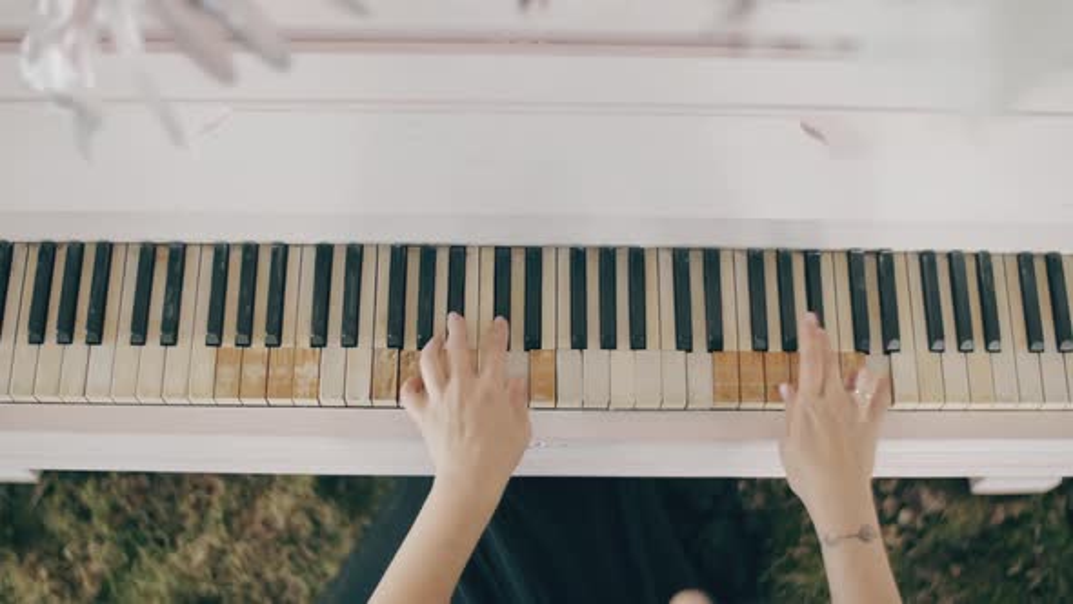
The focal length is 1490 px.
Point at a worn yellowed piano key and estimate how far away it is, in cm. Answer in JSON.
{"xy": [306, 337], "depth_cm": 134.4}
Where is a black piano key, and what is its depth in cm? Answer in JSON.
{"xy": [888, 302], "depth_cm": 135.9}
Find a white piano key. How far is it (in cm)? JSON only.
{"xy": [257, 337], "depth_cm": 134.5}
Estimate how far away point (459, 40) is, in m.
1.198
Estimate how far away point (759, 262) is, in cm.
136.3
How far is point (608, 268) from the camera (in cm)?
135.6
